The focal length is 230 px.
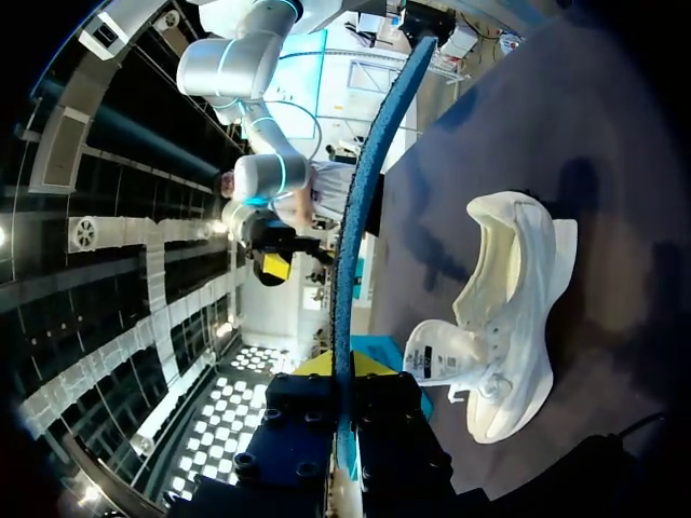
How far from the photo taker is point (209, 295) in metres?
5.89

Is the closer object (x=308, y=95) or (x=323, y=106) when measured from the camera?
(x=308, y=95)

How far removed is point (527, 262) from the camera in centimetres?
14.4

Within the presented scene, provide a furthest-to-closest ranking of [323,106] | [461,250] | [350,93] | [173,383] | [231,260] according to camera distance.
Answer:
1. [231,260]
2. [173,383]
3. [323,106]
4. [350,93]
5. [461,250]

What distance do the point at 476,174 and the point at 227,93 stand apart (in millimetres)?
465

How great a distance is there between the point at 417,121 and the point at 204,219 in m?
5.69

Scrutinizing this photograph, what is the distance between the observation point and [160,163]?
3239 mm

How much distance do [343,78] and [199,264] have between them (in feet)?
18.54

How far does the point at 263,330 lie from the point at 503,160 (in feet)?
26.42

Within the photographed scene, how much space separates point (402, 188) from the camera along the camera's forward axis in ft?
2.42

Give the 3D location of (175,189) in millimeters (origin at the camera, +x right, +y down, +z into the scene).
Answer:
(-3864, -1713, 3983)

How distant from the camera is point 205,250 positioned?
5.66 meters

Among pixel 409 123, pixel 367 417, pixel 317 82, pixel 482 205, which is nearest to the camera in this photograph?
pixel 367 417

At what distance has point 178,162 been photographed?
380.8 centimetres

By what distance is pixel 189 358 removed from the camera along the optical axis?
4.85 meters

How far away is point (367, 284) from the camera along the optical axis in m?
1.53

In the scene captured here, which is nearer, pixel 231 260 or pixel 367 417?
pixel 367 417

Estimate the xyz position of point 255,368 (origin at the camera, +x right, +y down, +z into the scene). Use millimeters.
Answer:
(-2980, 3512, 6702)

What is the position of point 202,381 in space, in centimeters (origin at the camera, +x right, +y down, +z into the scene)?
(-431.8, 358.4, 530.9)

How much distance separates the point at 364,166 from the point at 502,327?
0.540ft

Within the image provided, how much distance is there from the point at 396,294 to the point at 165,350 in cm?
575.7

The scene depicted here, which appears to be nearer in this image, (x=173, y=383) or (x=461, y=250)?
(x=461, y=250)

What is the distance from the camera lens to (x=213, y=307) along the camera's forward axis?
6161mm
